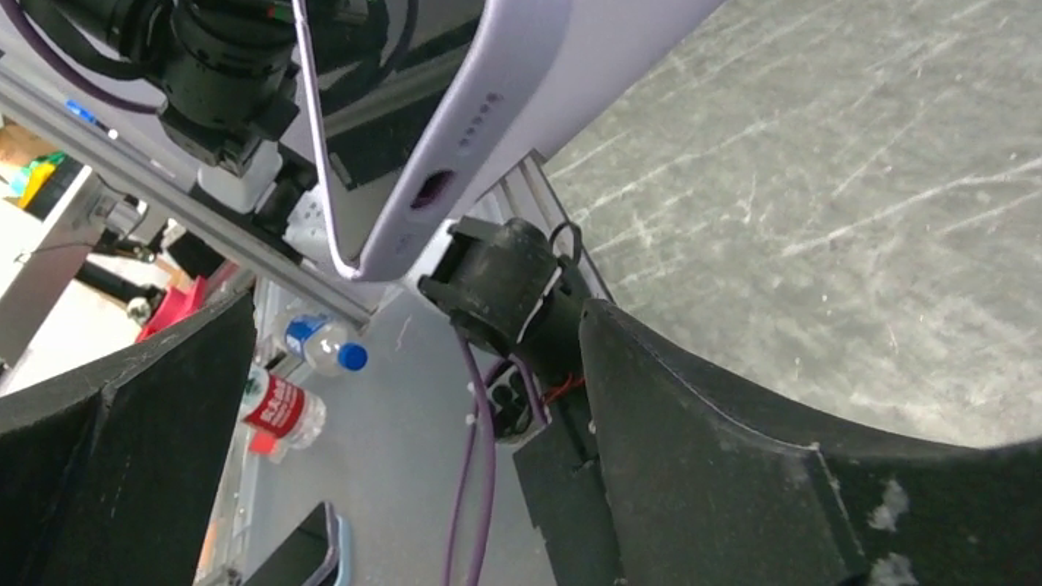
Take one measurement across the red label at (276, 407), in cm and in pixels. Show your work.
Real size ≈ 5.6 cm
Edges: (265, 431), (289, 384)
Size in pixels = sqrt((289 - 265)^2 + (431 - 384)^2) = 53 px
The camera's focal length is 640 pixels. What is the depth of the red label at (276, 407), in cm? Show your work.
Distance from the camera = focal length * real size / size in pixels = 640 * 5.6 / 53 = 67.6 cm
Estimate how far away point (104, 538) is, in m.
0.086
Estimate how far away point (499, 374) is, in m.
0.559
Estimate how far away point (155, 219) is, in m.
0.866
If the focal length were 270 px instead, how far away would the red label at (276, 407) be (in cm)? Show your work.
Distance from the camera = focal length * real size / size in pixels = 270 * 5.6 / 53 = 28.5 cm
